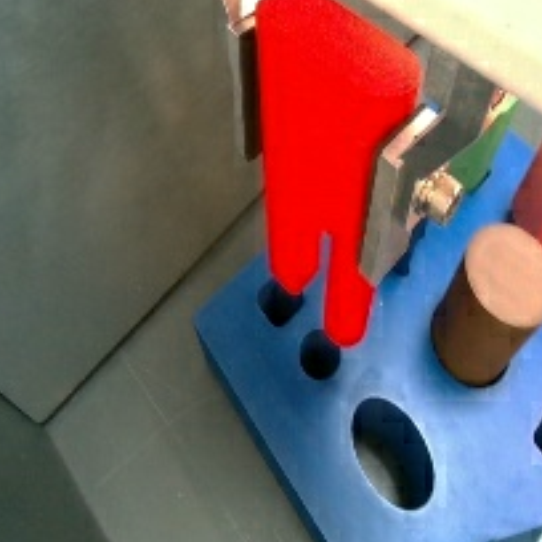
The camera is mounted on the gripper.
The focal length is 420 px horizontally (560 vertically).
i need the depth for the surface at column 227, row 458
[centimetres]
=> approx. 24.9 cm
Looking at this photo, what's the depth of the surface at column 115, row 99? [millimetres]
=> approx. 263 mm
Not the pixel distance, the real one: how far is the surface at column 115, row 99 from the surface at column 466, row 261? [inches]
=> approx. 8.5 in
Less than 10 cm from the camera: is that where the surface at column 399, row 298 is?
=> no
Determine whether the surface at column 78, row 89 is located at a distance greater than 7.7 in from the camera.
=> yes
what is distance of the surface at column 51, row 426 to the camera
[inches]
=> approx. 10.3 in
